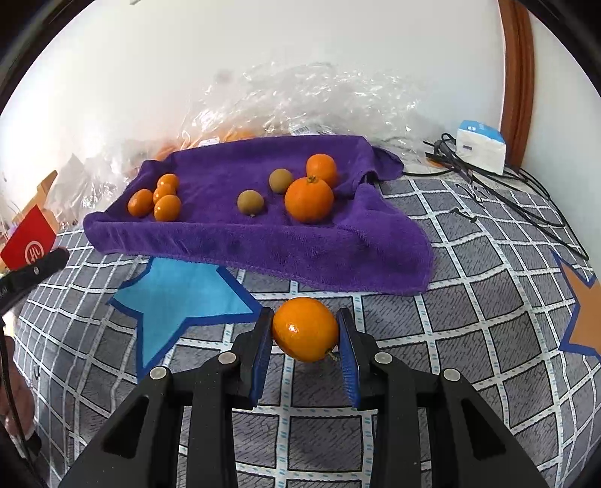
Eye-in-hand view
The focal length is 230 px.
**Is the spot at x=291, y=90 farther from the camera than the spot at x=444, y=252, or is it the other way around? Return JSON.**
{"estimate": "spot at x=291, y=90"}

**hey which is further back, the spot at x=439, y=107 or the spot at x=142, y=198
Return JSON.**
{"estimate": "spot at x=439, y=107"}

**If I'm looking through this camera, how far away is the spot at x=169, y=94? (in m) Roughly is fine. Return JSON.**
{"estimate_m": 0.36}

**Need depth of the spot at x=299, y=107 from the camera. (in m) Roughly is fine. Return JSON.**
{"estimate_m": 0.34}

